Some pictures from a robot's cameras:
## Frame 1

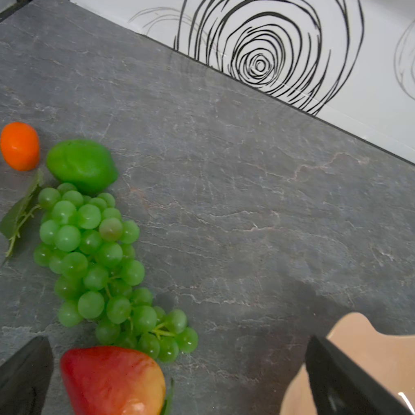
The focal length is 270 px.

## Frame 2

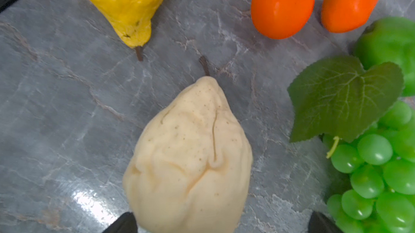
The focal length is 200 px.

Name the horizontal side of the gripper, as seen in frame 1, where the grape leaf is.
Left
